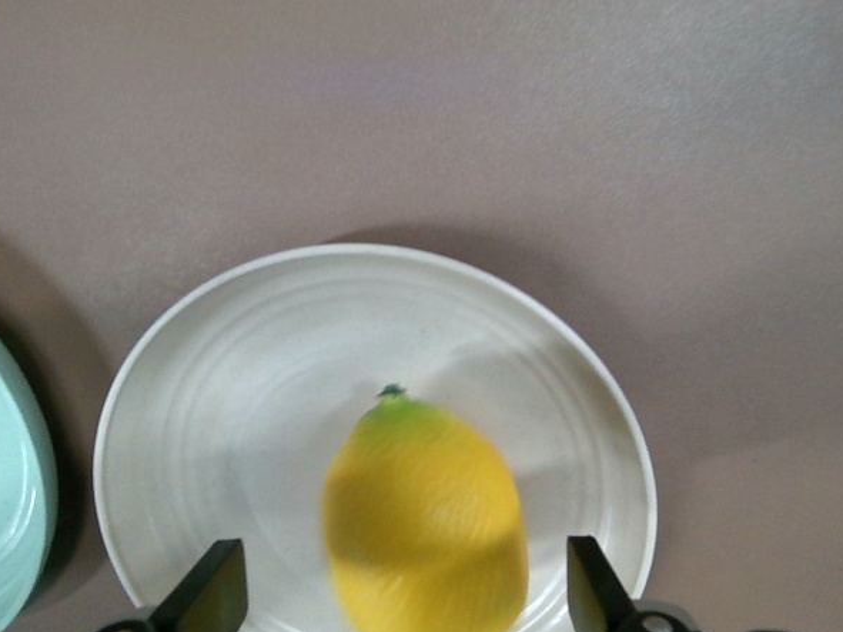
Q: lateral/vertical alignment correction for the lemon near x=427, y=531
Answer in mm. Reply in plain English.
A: The alignment correction needed for the lemon near x=427, y=531 in the end effector's frame is 6 mm to the right and 10 mm up.
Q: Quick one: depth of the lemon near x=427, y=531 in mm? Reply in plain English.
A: The distance from the camera to the lemon near x=427, y=531 is 152 mm.
